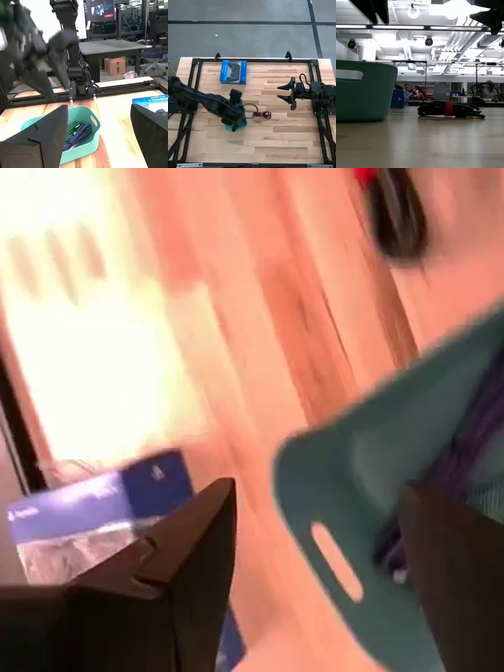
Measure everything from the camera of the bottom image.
Q1. What's the distance from the claw tips to the bin at pixel (314, 468)? Tell me briefly.
A1. Roughly 18.7 cm.

